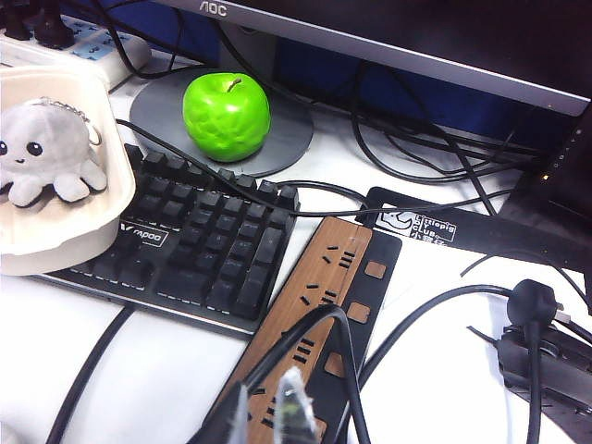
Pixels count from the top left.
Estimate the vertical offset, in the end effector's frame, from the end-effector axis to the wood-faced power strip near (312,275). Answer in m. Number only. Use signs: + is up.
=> -0.116
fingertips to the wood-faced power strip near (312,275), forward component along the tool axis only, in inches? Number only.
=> 7.2
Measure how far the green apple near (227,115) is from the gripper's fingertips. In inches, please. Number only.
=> 11.8
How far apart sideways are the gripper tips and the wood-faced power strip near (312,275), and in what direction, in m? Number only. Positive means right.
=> +0.013
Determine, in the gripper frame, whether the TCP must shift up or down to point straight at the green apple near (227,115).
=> down
